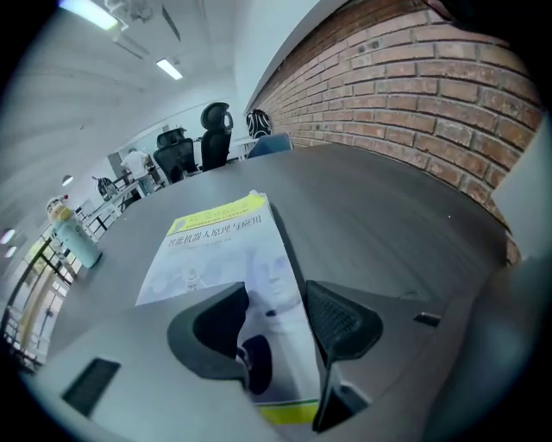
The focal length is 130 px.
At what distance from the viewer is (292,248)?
6.04 inches

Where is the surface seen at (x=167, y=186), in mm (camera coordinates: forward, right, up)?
(549, -546, 162)

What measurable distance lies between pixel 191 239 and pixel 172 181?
5.898 feet

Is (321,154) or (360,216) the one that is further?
(321,154)

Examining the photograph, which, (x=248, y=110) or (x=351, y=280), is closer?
(x=351, y=280)

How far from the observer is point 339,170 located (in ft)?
1.061

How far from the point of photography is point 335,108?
0.544 metres

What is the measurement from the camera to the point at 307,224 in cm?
18.2

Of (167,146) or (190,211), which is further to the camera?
(167,146)

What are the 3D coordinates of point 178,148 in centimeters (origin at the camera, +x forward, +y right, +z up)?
(125.1, -116.4, 84.9)

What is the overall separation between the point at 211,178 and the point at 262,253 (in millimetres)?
429

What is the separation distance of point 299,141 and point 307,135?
164mm

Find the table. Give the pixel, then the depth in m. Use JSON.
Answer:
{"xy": [397, 215], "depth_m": 0.163}

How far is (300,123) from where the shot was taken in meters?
0.940

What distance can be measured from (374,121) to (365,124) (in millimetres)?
54

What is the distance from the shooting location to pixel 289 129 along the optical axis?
3.859 ft

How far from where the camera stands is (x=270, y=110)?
4.857 ft

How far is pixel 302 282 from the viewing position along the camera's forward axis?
119 mm
